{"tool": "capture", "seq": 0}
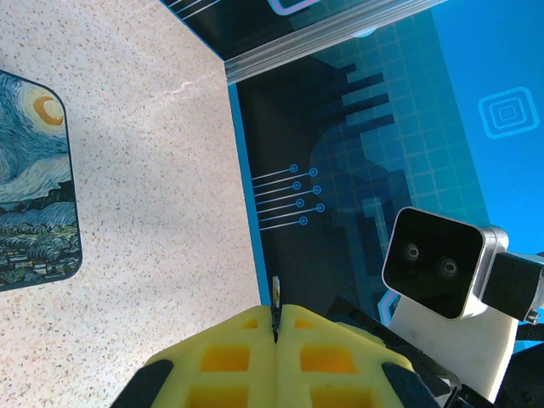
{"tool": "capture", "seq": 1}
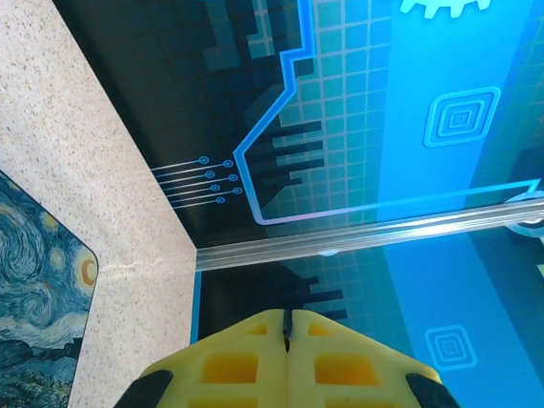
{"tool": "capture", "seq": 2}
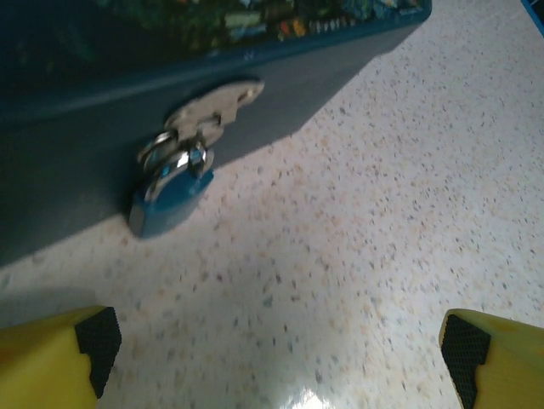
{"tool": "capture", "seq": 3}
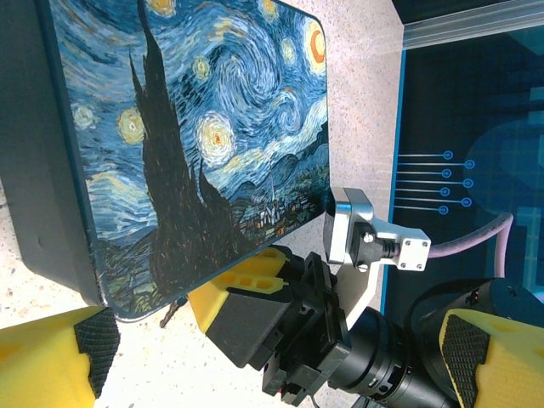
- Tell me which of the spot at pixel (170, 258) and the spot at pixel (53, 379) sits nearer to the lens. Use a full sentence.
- Between the spot at pixel (170, 258) and the spot at pixel (53, 379), the lens is nearest to the spot at pixel (53, 379).
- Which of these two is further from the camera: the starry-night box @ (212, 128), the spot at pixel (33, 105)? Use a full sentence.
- Checking the starry-night box @ (212, 128) against the spot at pixel (33, 105), the farther from the camera turns out to be the starry-night box @ (212, 128).
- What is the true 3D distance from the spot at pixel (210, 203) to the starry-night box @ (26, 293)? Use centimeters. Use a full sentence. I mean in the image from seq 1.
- Going straight from the spot at pixel (210, 203) to the starry-night box @ (26, 293) covers 52.6 cm.
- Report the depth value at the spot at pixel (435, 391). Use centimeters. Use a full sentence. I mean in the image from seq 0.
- The z-distance from the camera to the spot at pixel (435, 391) is 11.2 cm.
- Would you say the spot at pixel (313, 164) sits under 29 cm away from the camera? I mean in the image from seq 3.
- yes
